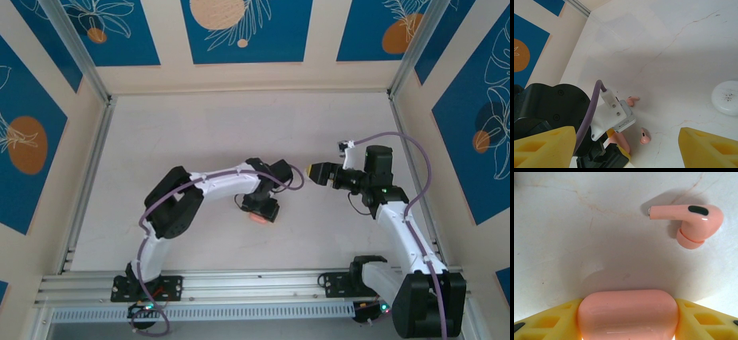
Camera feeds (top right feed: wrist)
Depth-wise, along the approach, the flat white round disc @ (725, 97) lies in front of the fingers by 9.4 cm.
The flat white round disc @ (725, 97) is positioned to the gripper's right.
